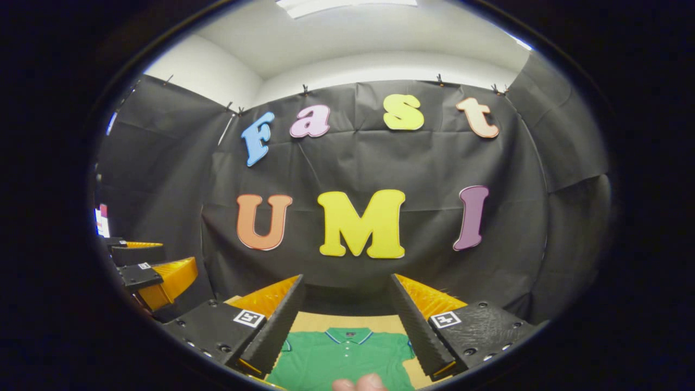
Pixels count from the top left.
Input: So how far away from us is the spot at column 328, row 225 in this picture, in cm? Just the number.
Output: 71.5
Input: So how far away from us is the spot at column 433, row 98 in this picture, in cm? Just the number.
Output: 71.1
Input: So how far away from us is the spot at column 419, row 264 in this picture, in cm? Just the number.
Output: 62.8
